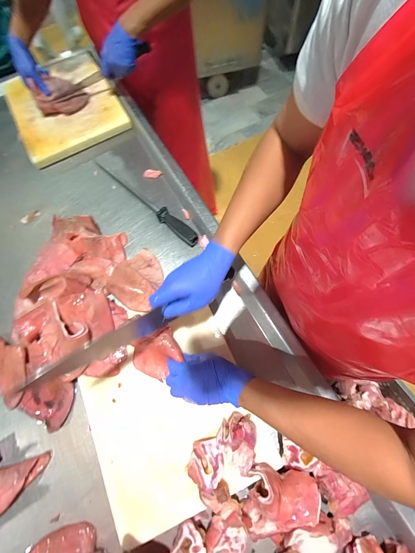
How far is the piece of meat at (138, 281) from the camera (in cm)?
55.0
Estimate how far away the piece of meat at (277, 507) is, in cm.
37.9
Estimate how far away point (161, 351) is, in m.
0.431
